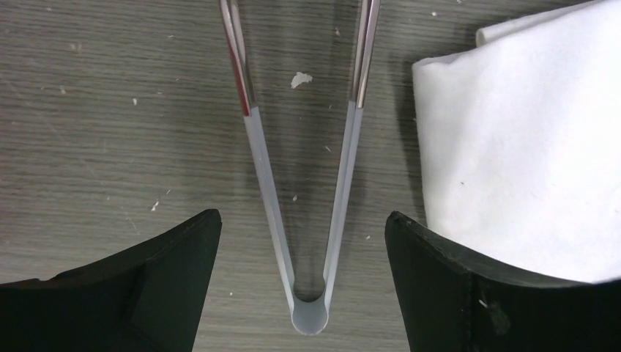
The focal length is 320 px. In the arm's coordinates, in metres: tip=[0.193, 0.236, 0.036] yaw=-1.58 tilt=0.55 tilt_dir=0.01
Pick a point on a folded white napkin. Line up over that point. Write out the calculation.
Folded white napkin: at (527, 147)
Going straight down, the gripper lands at: (301, 196)
Error right in the image ≈ 0.105 m
Error up in the image ≈ 0.033 m
Image right, in the arm's axes = (cos(yaw), sin(yaw)) = (cos(-1.58), sin(-1.58)) = (-0.009, -1.000)
Image up, in the arm's axes = (-sin(yaw), cos(yaw)) = (1.000, -0.009)
Move = error right · image right + error up · image up = 0.105 · (-0.009, -1.000) + 0.033 · (1.000, -0.009) = (0.032, -0.105) m
Goal = tip + move = (0.193, 0.236) + (0.032, -0.105) = (0.225, 0.131) m
Distance to move = √(0.032² + (-0.105)²) = 0.110 m
Lined up already (within 0.02 m)? 0.110 ≥ 0.02, so no
